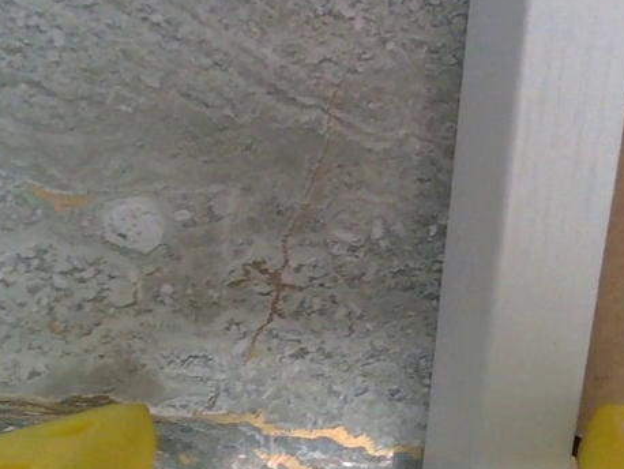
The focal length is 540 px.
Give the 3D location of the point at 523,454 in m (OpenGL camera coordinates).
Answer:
(0.037, -0.038, -0.089)

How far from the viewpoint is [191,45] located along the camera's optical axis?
0.310 ft

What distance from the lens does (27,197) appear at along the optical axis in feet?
0.322

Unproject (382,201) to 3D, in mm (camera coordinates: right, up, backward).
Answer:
(14, 6, -102)

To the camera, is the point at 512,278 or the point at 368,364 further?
the point at 368,364

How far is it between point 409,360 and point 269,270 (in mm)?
34

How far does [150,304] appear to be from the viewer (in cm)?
10.3

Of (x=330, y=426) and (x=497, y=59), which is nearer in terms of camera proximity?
(x=497, y=59)

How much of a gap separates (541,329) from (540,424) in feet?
0.057

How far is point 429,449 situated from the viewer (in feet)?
0.358

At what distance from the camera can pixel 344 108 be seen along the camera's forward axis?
98mm

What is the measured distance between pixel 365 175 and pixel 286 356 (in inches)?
1.53

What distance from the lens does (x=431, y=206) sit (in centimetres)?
10.3

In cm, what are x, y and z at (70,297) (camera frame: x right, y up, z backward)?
(-4.4, -1.2, -10.2)

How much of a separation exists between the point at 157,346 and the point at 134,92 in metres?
0.047

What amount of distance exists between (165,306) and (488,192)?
62 millimetres

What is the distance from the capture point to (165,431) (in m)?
0.109

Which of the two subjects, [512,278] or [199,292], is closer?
[512,278]

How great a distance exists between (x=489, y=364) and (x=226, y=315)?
50mm

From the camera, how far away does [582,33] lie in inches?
3.03

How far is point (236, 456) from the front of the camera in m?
0.111
